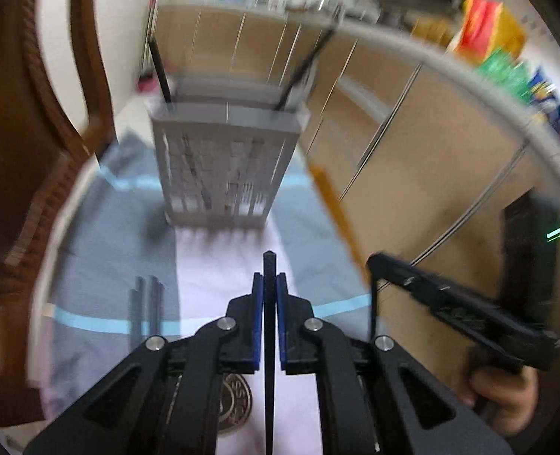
Input: Let me know the depth of the grey slotted utensil basket at pixel column 226, row 161. Measure in cm. Roughly is fine. Say it as you would aloud.
Output: Twenty-two centimetres.
Input: Looking at this photo, what's the depth of the black chopstick at pixel column 269, row 262, in cm? Roughly is fine. Say it as you would aloud.
Output: Twelve centimetres.
Input: Estimate the distance that separates the black chopstick at pixel column 269, row 262 and the striped cloth at pixel column 219, row 273. Measure in cm. Roughly is fine. Say it as you would aloud.
Output: Fourteen centimetres.
Input: Give me the depth of the striped cloth at pixel column 219, row 273. Measure in cm. Roughly is fine. Say it as you would aloud.
Output: Twenty-four centimetres.
Input: Depth check: which is nearer the camera, the spot at pixel column 227, row 406 or the spot at pixel column 349, row 186?
Output: The spot at pixel column 227, row 406.
Input: Is the camera more than 50 centimetres away from the spot at pixel column 300, row 228?
Output: No.
Input: Does the spot at pixel column 216, row 270 lie beyond 19 centimetres of the camera?
Output: Yes.
Input: Estimate depth: the spot at pixel column 134, row 208. Measure in cm. Roughly is fine. Say it as you would aloud.
Output: Twenty-six centimetres.
